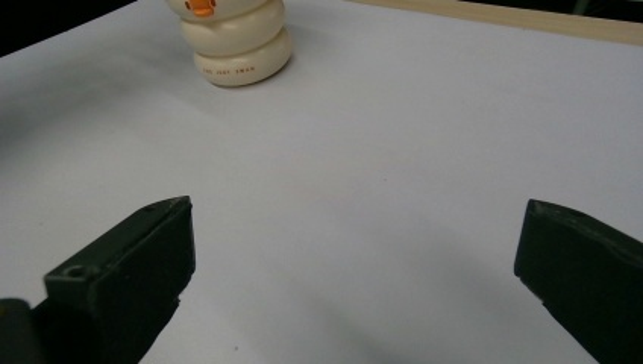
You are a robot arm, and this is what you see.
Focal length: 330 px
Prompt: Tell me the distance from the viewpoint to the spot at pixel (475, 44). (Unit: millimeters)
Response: ~322 mm.

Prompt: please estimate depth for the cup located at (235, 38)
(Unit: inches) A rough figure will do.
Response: ~12 in.

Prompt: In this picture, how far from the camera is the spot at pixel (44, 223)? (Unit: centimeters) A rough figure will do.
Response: ~25 cm.

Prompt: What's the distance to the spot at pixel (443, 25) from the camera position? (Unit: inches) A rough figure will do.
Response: ~14 in.

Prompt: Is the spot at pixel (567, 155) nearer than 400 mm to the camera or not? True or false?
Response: True.

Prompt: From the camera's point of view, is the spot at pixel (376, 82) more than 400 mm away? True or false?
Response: False.

